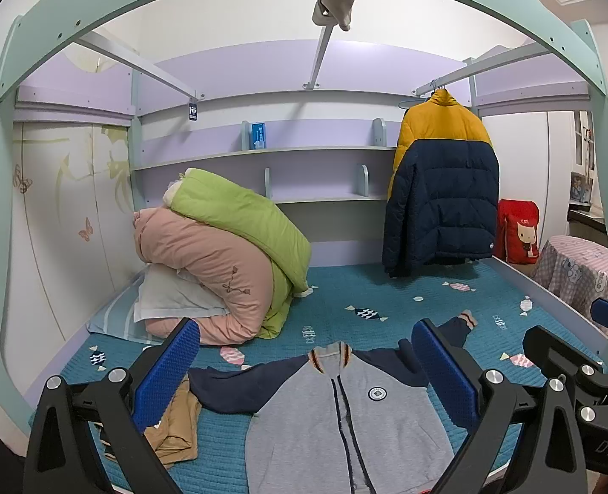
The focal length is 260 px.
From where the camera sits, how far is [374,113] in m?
1.141

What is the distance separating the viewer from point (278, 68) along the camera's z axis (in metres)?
1.019

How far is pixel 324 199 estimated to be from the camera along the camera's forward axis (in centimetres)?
114.8

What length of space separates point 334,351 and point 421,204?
2.108 feet

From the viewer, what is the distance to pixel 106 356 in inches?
26.03

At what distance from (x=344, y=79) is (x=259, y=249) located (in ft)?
2.936

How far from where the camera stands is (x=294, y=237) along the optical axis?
100.7 cm

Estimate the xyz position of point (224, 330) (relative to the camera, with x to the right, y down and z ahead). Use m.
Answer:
(-0.250, 0.262, 0.769)

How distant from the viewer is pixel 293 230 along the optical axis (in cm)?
102.7

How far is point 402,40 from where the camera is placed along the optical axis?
38.15 inches

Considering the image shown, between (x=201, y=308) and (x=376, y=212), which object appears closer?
(x=201, y=308)

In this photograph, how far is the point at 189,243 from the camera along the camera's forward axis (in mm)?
761

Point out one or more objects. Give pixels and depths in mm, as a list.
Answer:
- tan folded garment [178, 430]: 409 mm

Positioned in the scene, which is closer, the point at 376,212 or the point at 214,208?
the point at 214,208

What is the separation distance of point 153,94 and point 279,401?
143.4cm

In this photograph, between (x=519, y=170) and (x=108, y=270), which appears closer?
(x=108, y=270)

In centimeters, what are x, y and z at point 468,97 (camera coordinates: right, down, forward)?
(91.6, -83.6, 107.2)

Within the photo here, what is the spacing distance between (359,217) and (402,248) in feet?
1.130
